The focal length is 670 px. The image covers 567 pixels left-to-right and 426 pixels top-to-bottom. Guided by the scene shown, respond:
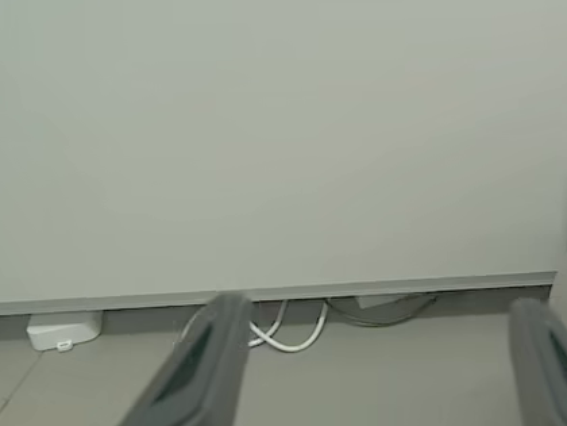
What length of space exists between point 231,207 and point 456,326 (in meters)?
0.33

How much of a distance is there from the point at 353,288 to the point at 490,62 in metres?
0.33

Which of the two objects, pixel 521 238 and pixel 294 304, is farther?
pixel 294 304

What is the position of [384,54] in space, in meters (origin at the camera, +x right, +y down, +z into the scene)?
(0.104, -0.163, 0.688)

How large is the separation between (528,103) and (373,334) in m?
0.36

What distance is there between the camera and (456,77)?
687mm

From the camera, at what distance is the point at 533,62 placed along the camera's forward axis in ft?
2.18

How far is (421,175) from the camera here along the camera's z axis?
0.75 meters

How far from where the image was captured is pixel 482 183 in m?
0.74

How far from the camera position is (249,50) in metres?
0.71

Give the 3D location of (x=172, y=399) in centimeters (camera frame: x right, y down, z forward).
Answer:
(-1.4, 2.4, 8.6)

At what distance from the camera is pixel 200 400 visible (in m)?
0.08

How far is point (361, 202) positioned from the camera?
777 mm

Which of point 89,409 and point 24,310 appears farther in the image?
point 24,310

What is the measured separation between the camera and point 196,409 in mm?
83

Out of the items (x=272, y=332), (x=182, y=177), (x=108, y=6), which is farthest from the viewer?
(x=272, y=332)

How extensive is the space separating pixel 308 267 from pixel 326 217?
78 millimetres

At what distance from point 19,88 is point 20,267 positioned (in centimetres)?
24.5

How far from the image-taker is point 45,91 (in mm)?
766

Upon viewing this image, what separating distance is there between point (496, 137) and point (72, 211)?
50.8 cm

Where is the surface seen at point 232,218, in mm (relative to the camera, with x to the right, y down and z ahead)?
(-59, 7, 814)

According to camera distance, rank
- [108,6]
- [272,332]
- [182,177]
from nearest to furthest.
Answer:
[108,6], [182,177], [272,332]
